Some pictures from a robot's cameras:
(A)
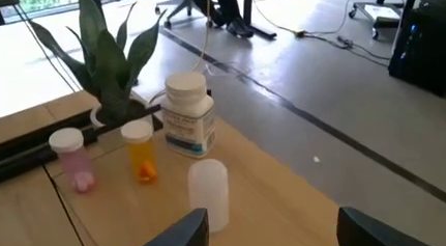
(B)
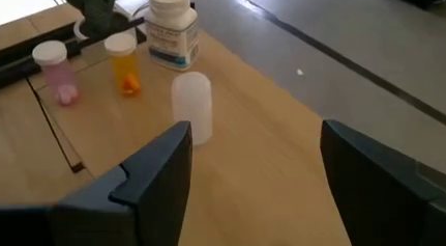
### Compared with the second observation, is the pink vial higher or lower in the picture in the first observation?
lower

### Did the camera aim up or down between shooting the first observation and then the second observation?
down

